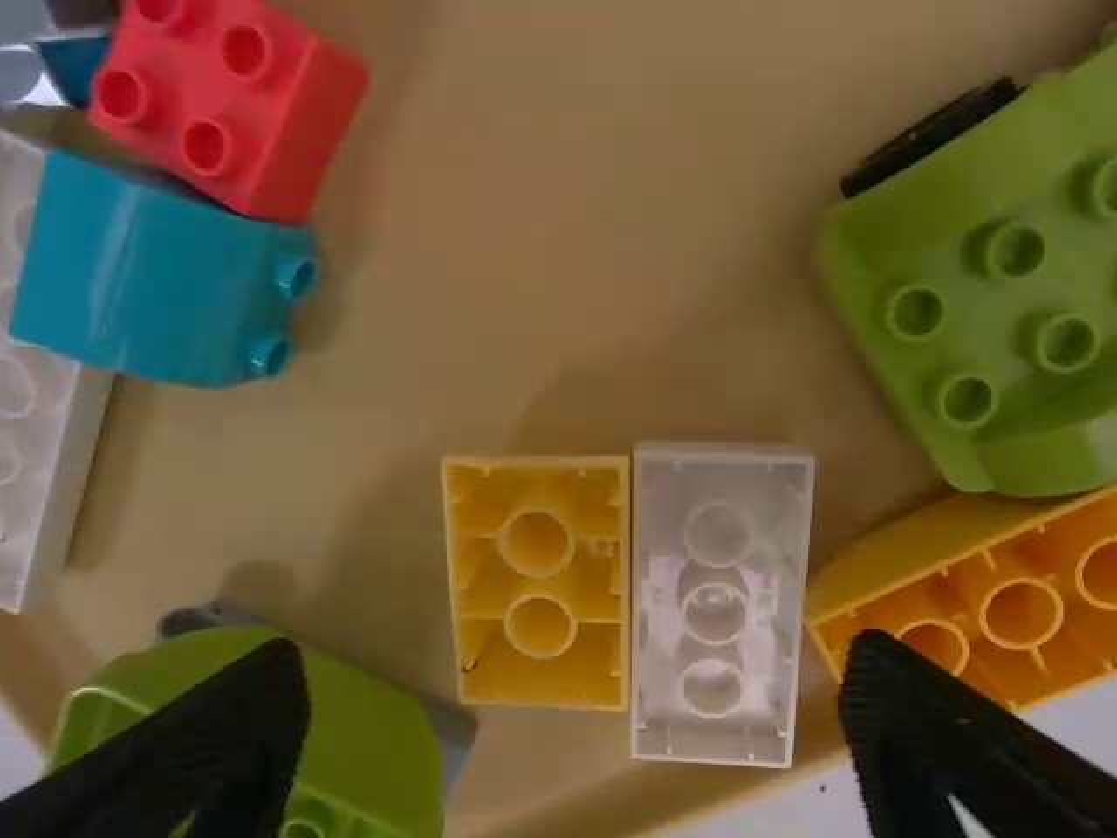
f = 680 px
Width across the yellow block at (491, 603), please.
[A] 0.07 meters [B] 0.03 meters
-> B
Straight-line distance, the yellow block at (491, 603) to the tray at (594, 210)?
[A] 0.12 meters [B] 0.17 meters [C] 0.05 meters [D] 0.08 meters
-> D
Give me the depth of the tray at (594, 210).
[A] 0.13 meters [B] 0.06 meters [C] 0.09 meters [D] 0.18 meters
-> A
